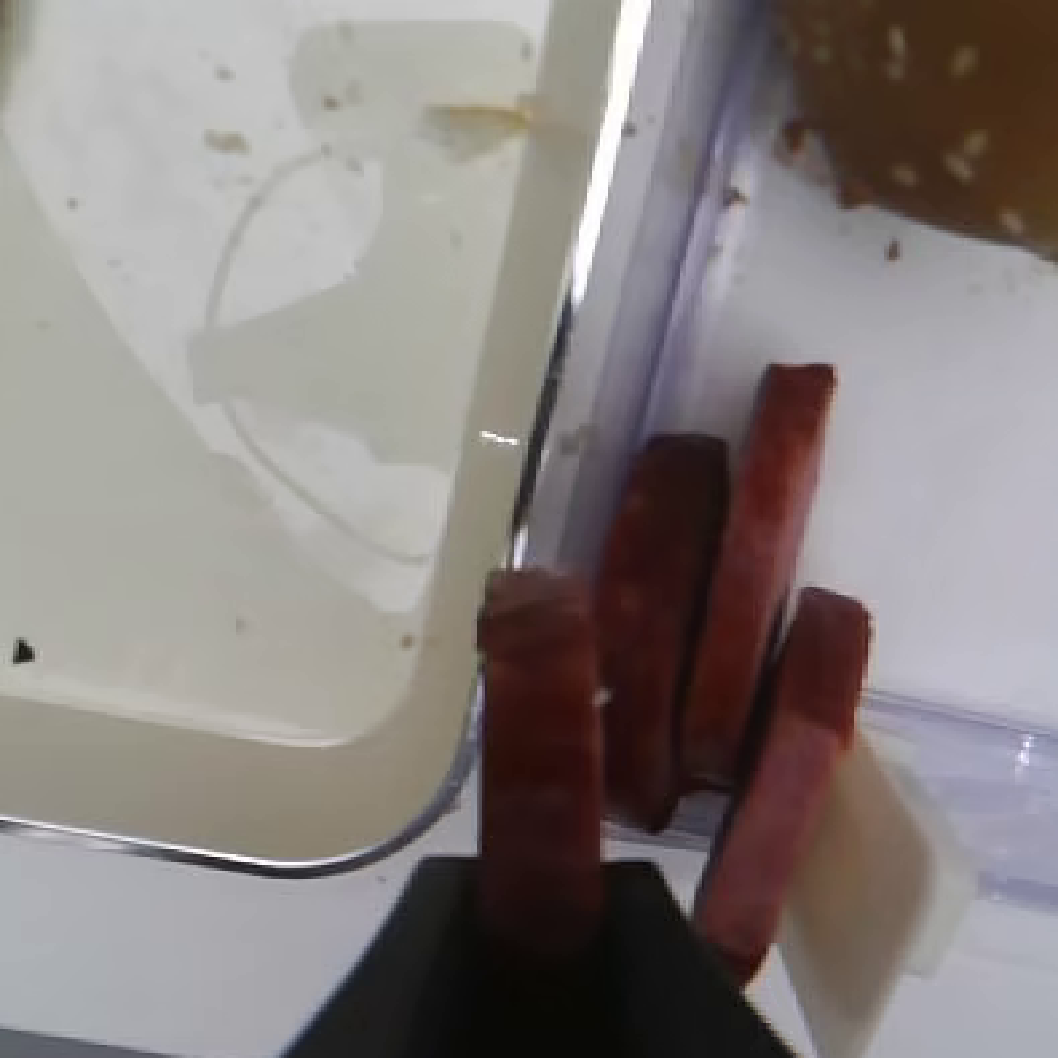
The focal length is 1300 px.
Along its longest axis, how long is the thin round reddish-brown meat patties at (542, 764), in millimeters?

Best guess, 34 mm.

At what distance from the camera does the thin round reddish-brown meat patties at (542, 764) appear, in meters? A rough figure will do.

Its depth is about 0.10 m.

